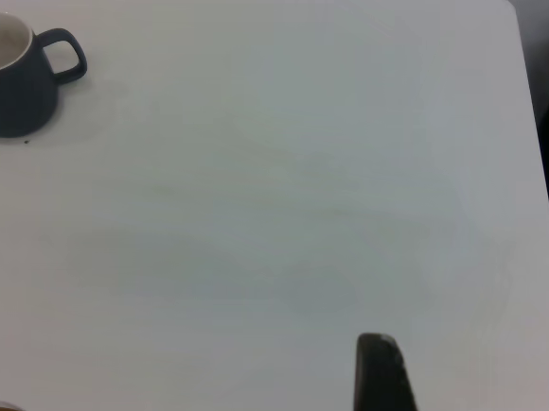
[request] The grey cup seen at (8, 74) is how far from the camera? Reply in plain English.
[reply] Relative to the camera, the grey cup seen at (8, 74) sits at a depth of 48.7 cm.
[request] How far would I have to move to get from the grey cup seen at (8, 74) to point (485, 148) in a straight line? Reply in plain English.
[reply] Point (485, 148) lies at a distance from the grey cup seen at (8, 74) of about 45.7 cm.
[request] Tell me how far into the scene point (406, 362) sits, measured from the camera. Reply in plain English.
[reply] Relative to the camera, point (406, 362) sits at a depth of 47.8 cm.
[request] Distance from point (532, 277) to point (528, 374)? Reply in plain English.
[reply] Going straight from point (528, 374) to point (532, 277) covers 9.2 cm.
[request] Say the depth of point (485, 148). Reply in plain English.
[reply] In this image, the depth of point (485, 148) is roughly 60.2 cm.
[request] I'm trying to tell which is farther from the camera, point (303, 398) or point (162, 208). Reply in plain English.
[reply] Seen from the camera, of point (303, 398) and point (162, 208) the further one is point (162, 208).
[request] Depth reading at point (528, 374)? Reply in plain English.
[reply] Seen from the camera, point (528, 374) lies at a depth of 48.3 cm.
